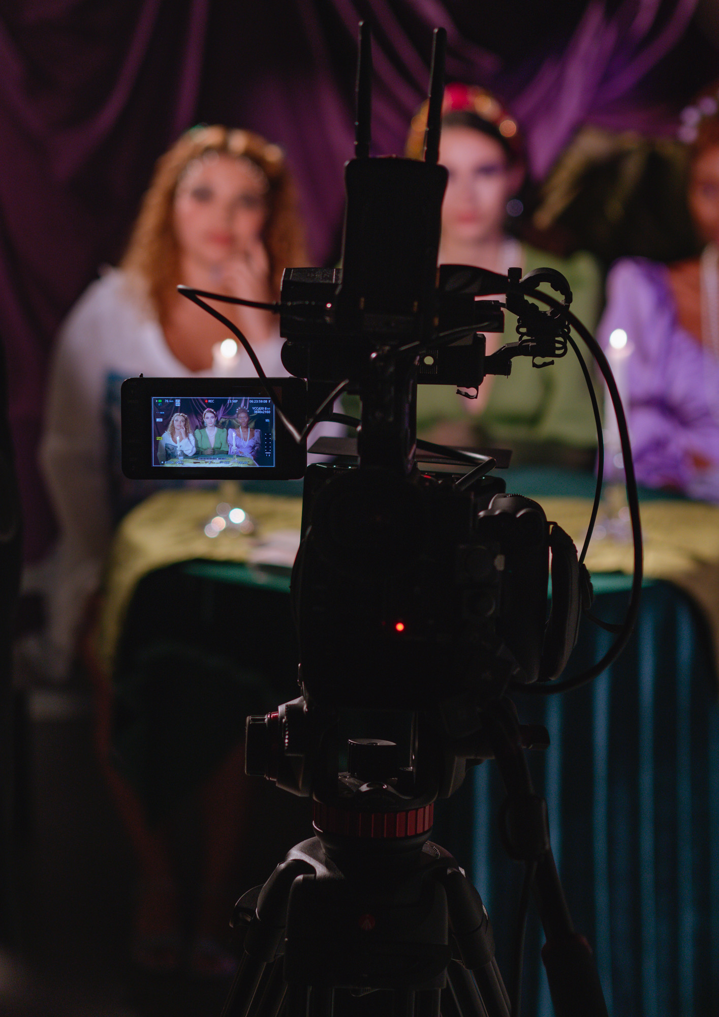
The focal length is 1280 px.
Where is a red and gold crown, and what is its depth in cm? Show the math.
Location: (473, 106)
Endpoints: (412, 119), (513, 117)
Size in the image = √((513 − 412)² + (119 − 117)²) = 101 px
True size ≈ 15.2 cm
Distance from the camera = focal length × true size / size in the image = 1280 × 15.2 / 101 = 192.6 cm
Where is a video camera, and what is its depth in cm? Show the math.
Location: (392, 509)
Endpoints: (367, 62), (417, 789)
Size in the image = √((417 − 367)² + (789 − 62)²) = 729 px
True size ≈ 51.4 cm
Distance from the camera = focal length × true size / size in the image = 1280 × 51.4 / 729 = 90.2 cm
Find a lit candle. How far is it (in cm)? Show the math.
Location: (622, 381)
Endpoints: (612, 473), (621, 328)
Size in the image = √((621 − 612)² + (473 − 328)²) = 145 px
True size ≈ 16.9 cm
Distance from the camera = focal length × true size / size in the image = 1280 × 16.9 / 145 = 149.2 cm
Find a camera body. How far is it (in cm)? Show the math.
Location: (418, 591)
Endpoints: (292, 574), (544, 609)
Size in the image = √((544 − 292)² + (609 − 574)²) = 254 px
True size ≈ 17.9 cm
Distance from the camera = focal length × true size / size in the image = 1280 × 17.9 / 254 = 90.2 cm
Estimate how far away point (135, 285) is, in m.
1.969
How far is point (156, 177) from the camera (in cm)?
195.3
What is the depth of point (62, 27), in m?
1.907
